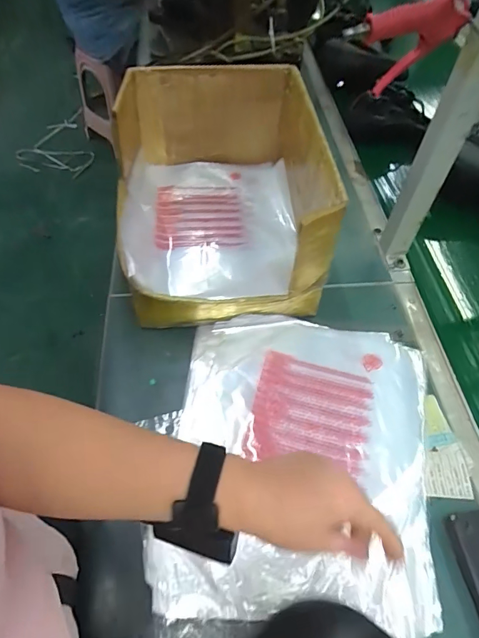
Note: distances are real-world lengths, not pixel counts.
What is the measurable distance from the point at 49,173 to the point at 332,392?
172.3 centimetres

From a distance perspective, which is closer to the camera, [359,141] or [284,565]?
[284,565]

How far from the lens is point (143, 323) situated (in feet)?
2.206

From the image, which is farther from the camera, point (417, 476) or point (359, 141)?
point (359, 141)

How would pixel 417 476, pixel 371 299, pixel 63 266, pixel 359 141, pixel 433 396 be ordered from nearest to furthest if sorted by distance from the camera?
pixel 417 476 < pixel 433 396 < pixel 371 299 < pixel 359 141 < pixel 63 266

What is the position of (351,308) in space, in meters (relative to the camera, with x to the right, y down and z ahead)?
(0.197, -0.019, 0.728)

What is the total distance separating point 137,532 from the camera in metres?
0.575

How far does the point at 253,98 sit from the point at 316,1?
547 mm

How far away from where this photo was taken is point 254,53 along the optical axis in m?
1.111

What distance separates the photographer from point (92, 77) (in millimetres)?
1671

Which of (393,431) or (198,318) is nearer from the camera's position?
(393,431)

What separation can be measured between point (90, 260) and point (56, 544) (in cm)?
135.8

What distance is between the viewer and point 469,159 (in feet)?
2.680

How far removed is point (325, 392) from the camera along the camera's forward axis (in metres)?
0.617

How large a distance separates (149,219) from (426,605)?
2.286 ft

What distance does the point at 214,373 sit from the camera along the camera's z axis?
0.626 meters

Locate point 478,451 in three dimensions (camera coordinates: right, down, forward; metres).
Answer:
(0.327, 0.182, 0.570)

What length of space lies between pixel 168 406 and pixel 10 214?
4.982 feet

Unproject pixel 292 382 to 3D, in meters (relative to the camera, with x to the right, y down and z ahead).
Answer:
(0.081, 0.097, 0.626)

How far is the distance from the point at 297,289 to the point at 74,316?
115.6 cm

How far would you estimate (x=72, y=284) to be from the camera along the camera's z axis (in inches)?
62.85

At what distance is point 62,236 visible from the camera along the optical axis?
5.440 feet

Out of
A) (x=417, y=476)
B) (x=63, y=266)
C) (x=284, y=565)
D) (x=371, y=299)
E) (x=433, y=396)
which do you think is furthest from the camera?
(x=63, y=266)
